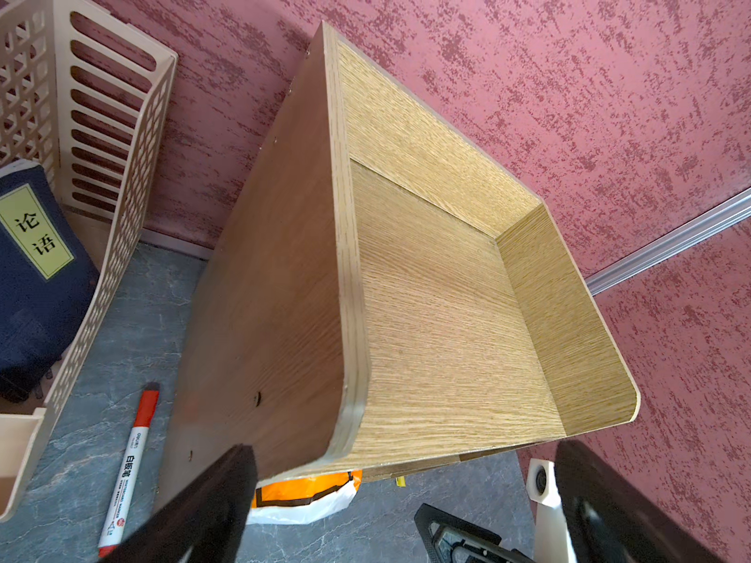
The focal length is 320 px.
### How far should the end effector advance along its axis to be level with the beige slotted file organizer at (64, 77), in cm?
Around 27.7 centimetres forward.

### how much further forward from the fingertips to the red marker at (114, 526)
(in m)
That'd be 0.110 metres.

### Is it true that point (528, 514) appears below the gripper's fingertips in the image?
Yes.

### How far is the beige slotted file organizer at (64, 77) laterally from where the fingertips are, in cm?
From here, 31.6 centimetres to the left.

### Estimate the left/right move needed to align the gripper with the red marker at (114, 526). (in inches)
Just about 11.2 inches to the left.

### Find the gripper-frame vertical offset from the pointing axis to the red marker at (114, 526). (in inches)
Shift 10.0 inches down.

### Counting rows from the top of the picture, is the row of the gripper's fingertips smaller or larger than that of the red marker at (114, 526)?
The row number is smaller for the gripper's fingertips.

